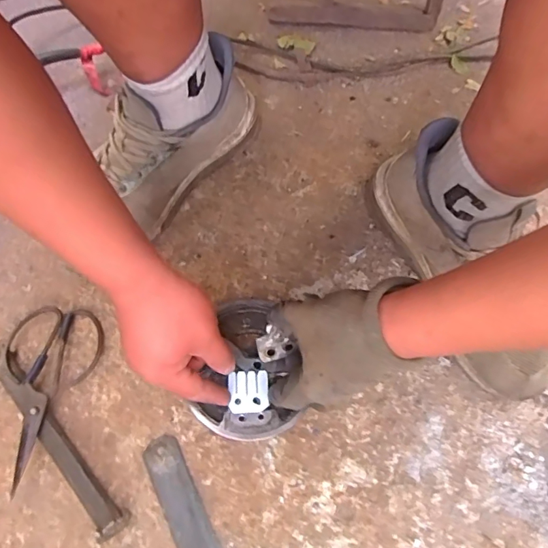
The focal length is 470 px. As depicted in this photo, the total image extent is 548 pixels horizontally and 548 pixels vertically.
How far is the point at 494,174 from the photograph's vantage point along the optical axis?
39.7cm

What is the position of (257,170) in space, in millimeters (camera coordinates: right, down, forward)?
(-22, -136, 616)

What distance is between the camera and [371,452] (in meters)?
0.49

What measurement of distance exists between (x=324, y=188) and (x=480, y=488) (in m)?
0.38

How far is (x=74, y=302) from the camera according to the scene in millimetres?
538

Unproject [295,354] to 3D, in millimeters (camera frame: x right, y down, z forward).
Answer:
(21, 79, 466)

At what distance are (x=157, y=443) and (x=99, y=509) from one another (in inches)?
3.03

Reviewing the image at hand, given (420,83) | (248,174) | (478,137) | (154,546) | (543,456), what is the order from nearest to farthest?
(478,137) → (154,546) → (543,456) → (248,174) → (420,83)

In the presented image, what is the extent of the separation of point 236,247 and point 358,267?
0.490ft

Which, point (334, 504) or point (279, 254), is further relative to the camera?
point (279, 254)

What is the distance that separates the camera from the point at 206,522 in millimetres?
456

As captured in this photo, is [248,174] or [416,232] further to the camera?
[248,174]

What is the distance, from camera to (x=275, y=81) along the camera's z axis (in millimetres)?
677

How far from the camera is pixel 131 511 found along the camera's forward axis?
457mm

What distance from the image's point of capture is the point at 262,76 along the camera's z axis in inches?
26.74

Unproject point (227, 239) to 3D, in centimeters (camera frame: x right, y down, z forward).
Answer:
(-5.7, -4.2, 57.4)

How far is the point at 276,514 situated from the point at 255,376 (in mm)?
134

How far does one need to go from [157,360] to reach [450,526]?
0.33m

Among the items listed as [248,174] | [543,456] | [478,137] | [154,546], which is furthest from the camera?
[248,174]

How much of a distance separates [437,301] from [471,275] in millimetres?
28

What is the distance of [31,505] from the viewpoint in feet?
1.51

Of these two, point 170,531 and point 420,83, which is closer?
point 170,531

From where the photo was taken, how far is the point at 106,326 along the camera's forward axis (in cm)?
52.6
